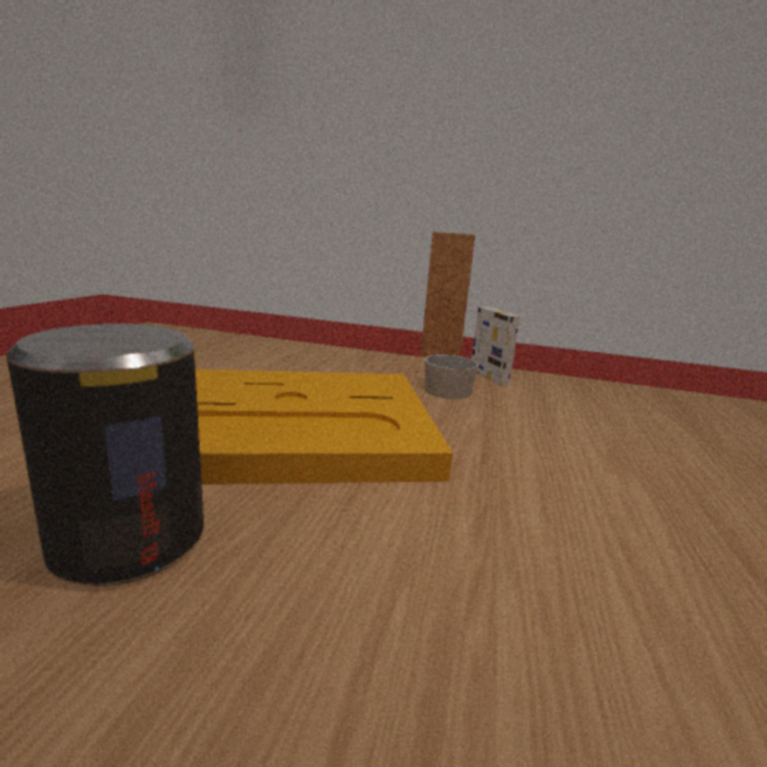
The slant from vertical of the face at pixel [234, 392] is 90°.
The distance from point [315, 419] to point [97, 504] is 19.0 centimeters.
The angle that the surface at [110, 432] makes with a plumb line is 0°.
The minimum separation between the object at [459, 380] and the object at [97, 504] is 28.7 centimeters.
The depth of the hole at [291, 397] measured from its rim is 0.4 centimeters.
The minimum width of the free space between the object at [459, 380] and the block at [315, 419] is 2.7 centimeters.
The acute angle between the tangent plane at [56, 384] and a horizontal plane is 90°.
